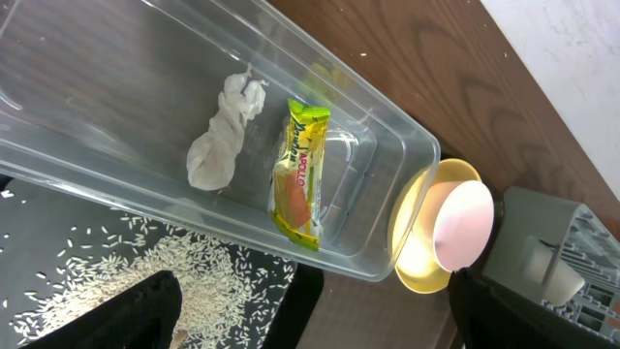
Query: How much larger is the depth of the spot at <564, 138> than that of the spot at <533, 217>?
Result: About 11.8 centimetres.
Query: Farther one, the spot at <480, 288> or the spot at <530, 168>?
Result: The spot at <530, 168>, by depth.
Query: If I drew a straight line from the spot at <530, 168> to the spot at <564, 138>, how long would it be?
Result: Somewhere around 12.2 centimetres.
